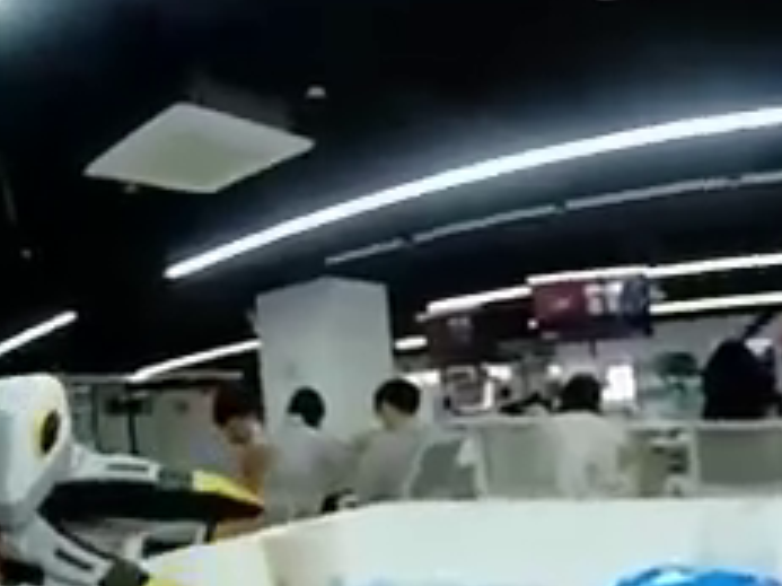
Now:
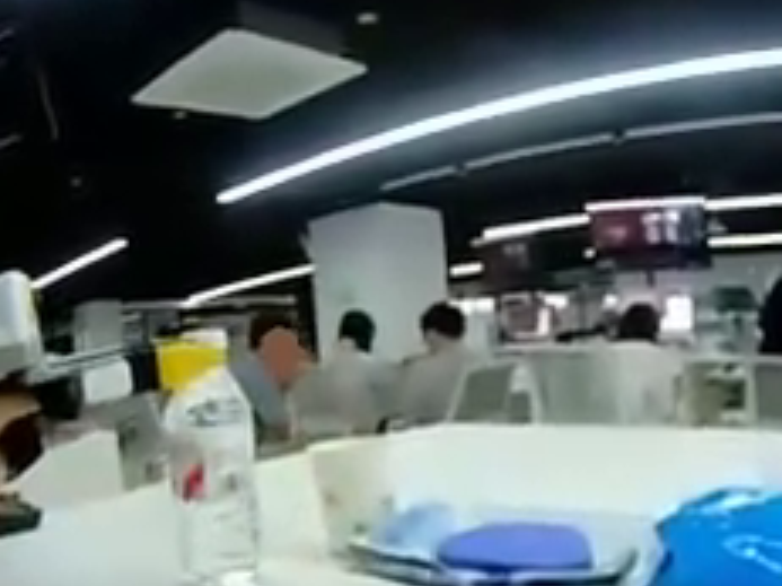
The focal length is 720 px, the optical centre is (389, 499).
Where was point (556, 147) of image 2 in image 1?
[500, 219]
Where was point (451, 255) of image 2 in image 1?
[396, 329]
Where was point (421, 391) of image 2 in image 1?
[376, 466]
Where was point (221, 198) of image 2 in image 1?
[170, 272]
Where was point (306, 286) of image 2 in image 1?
[253, 361]
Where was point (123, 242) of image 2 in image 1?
[72, 315]
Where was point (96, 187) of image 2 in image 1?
[46, 260]
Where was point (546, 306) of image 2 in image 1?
[491, 378]
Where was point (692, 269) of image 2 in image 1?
[634, 337]
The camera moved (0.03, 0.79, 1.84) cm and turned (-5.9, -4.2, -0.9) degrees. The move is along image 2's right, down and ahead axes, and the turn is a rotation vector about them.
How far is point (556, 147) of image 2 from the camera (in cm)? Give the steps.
Same point in image 1: (500, 219)
Lens distortion: too large to triangulate
Depth by eye ≈ 491.0 cm
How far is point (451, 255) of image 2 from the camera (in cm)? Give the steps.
Same point in image 1: (396, 329)
Lens distortion: too large to triangulate
Depth by eye ≈ 511.1 cm
